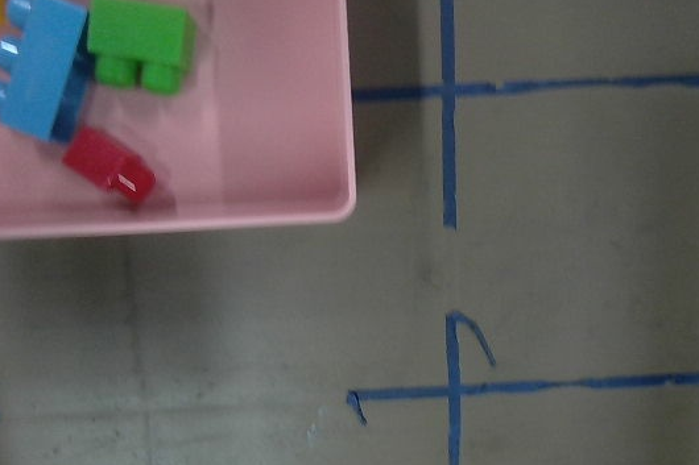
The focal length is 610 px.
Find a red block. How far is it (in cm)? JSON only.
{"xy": [100, 158], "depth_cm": 42.9}
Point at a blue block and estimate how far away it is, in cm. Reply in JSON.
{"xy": [50, 63], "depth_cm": 41.3}
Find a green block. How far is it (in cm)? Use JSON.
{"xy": [145, 37], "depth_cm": 41.1}
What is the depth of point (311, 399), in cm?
50.3
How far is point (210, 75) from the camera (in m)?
0.451
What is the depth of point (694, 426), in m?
0.515
